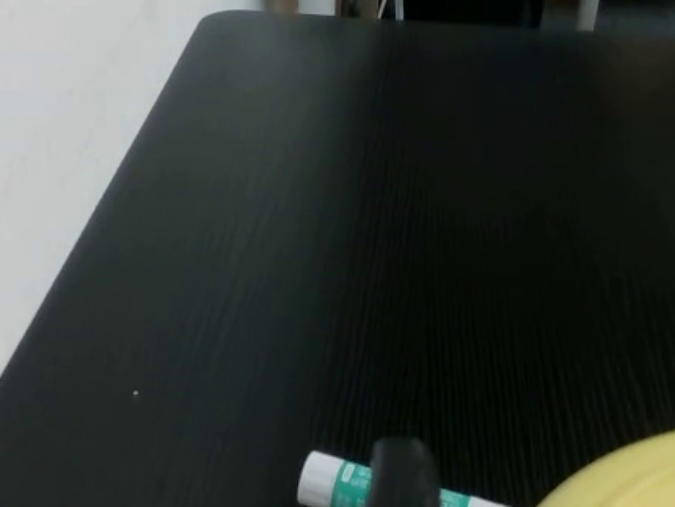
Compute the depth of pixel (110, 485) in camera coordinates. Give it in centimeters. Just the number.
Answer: 35.7
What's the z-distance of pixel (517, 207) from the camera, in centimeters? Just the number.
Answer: 53.0
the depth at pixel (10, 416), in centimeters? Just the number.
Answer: 38.6
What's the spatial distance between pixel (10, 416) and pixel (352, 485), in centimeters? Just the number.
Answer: 14.5
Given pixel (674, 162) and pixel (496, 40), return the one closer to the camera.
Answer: pixel (674, 162)
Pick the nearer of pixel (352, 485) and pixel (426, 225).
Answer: pixel (352, 485)
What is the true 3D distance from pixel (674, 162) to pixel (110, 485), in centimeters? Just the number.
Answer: 38.6
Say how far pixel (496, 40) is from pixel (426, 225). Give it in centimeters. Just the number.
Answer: 27.9
